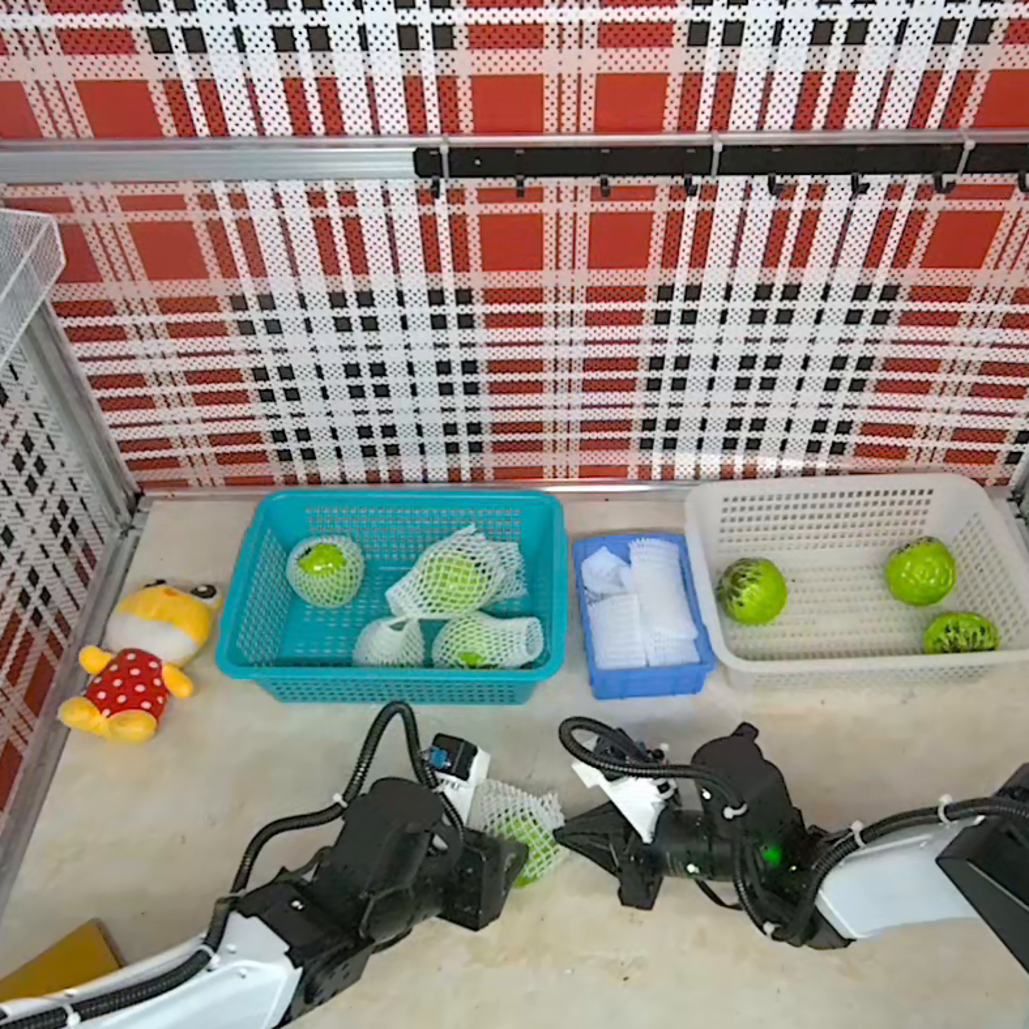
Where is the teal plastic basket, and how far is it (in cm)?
(406, 594), 100.0 cm
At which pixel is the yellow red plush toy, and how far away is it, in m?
(163, 624), 1.014 m
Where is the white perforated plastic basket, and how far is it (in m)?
(861, 624), 1.098 m
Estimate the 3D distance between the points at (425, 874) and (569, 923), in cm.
20.8
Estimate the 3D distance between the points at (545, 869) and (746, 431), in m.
0.642
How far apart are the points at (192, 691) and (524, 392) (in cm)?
51.9
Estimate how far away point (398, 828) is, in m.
0.653
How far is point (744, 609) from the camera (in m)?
1.047
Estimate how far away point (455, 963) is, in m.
0.862
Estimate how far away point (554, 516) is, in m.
1.078
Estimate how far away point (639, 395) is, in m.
1.188
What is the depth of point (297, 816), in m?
0.676
